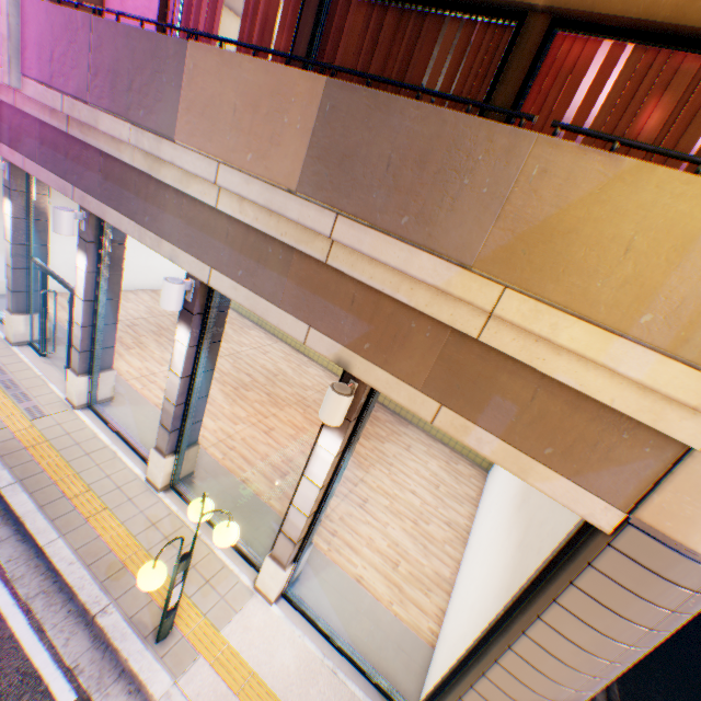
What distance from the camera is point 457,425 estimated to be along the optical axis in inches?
139

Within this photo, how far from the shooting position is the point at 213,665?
4668 mm

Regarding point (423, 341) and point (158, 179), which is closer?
point (423, 341)

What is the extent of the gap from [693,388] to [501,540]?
4221 mm

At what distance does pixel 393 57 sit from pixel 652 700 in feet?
38.8

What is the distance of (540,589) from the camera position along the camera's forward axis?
3.69 metres

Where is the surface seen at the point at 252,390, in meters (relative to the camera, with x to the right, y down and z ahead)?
(-2.93, 1.19, 10.46)

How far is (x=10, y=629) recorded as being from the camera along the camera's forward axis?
4.45 metres

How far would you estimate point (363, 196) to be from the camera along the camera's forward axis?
3.36 meters

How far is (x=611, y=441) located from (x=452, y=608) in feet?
15.9

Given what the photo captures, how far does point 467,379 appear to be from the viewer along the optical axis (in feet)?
11.2

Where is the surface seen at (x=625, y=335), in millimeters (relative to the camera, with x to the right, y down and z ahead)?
(2043, -110, 2600)

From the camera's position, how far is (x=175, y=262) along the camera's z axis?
5125 millimetres

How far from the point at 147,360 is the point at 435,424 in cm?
914

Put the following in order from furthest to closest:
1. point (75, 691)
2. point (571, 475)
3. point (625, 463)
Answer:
point (75, 691) → point (571, 475) → point (625, 463)

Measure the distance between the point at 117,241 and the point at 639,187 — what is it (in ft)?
25.2

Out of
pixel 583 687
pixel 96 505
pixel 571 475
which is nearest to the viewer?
pixel 571 475

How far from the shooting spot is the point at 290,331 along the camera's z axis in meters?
4.34

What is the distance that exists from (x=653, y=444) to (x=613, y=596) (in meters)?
1.46

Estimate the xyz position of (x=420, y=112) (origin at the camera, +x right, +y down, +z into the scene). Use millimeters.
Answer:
(590, -2020, 2973)

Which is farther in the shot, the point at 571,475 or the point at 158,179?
the point at 158,179

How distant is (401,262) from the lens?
330cm

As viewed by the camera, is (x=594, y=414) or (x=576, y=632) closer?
(x=594, y=414)
